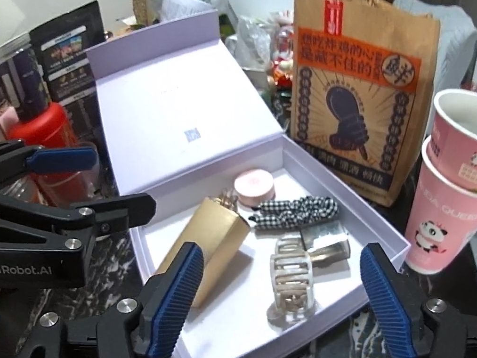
After spinning the image a half circle, would the brown paper bag near (359,93) lie right or left of centre?
A. right B. left
Answer:
B.
Looking at this photo, which side of the pink round jar holds the red bottle near (48,140), right or left?
A. right B. left
Answer:
B.
Hooking the brown paper bag near (359,93) and towing it leftward across the picture would take it which way, toward the centre or away from the centre?
A. toward the centre B. away from the centre
Answer:
A.
In 'from the camera, the checked scrunchie is on the ___ of the red bottle near (48,140)', which option is incorrect, left or right?
A. left B. right
Answer:
A.
